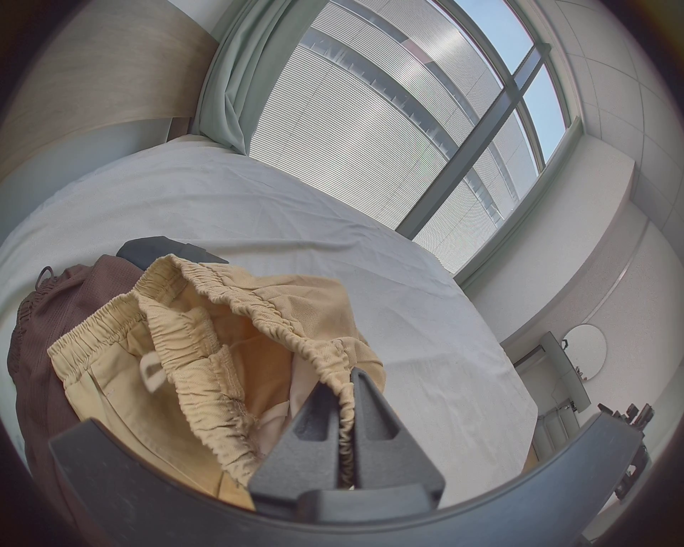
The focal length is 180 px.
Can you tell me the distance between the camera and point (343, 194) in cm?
116.5

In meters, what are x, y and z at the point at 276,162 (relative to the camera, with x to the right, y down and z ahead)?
(-0.364, -0.625, 0.912)

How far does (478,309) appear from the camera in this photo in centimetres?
169.7

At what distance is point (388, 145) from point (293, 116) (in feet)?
1.963

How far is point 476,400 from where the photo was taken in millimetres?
371

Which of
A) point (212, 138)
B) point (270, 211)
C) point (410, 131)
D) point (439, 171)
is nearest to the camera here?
point (270, 211)

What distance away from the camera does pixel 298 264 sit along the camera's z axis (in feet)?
1.279

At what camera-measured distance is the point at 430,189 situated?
128.8 cm

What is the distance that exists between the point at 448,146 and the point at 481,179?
1.366ft

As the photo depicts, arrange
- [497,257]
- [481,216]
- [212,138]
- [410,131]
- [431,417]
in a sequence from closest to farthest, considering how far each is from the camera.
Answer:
[431,417] → [212,138] → [410,131] → [481,216] → [497,257]

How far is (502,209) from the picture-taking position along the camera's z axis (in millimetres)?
1441

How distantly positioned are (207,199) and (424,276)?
0.918 m

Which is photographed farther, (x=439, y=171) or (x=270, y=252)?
(x=439, y=171)

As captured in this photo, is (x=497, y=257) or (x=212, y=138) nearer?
(x=212, y=138)

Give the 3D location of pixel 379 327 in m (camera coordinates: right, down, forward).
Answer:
(0.082, 0.117, 0.388)

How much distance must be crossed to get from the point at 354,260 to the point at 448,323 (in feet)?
1.416

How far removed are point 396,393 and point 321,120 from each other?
118.3 centimetres

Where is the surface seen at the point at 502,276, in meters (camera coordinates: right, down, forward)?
(1.692, 0.032, 1.552)

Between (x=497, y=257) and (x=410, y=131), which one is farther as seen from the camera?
(x=497, y=257)

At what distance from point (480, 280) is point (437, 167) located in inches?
51.86

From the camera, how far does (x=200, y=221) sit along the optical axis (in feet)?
0.985

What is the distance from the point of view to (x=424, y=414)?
0.273 m

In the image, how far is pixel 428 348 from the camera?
43.2 cm
